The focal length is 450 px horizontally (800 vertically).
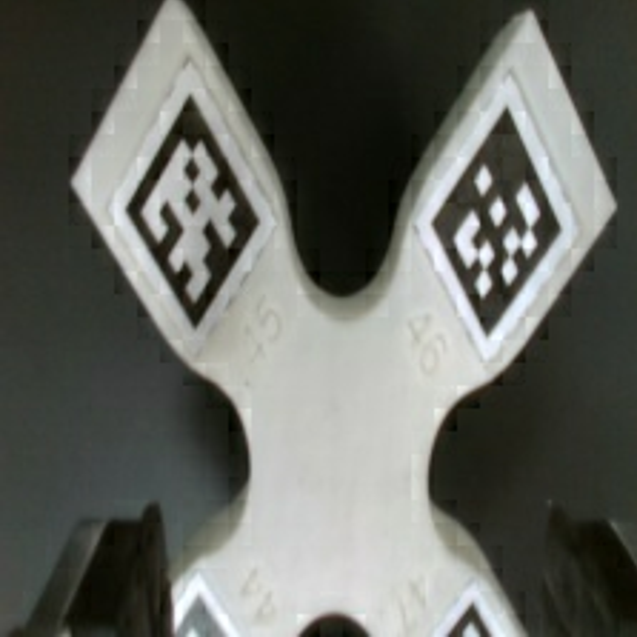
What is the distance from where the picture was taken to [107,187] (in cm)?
9.1

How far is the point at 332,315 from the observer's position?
91 millimetres

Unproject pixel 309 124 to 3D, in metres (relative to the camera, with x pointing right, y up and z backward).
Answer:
(-0.002, 0.031, -0.127)

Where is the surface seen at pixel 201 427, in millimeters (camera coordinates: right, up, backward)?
(-36, -19, -140)

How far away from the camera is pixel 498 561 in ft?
0.481

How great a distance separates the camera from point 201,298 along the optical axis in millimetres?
95

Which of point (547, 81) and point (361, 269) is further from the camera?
point (361, 269)

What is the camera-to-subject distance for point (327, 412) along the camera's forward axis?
0.088 metres

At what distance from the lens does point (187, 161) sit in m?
0.091

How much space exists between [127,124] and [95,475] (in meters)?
0.079

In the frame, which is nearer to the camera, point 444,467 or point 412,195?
point 412,195

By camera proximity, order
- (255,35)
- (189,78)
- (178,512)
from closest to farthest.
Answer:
(189,78) < (255,35) < (178,512)

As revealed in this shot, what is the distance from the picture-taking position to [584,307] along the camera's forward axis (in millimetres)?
134

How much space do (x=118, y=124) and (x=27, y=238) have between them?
63mm

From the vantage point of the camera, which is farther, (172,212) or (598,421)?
(598,421)

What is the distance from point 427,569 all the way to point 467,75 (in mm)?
75

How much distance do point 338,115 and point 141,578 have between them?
0.084 meters

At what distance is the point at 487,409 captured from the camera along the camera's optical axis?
0.139 meters

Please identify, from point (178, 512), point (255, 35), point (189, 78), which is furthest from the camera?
point (178, 512)

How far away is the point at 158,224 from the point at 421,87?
2.91 inches

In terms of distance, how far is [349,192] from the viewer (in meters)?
0.129

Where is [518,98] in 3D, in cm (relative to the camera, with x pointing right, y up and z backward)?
(4.0, 2.5, -9.0)

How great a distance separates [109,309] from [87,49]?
41mm
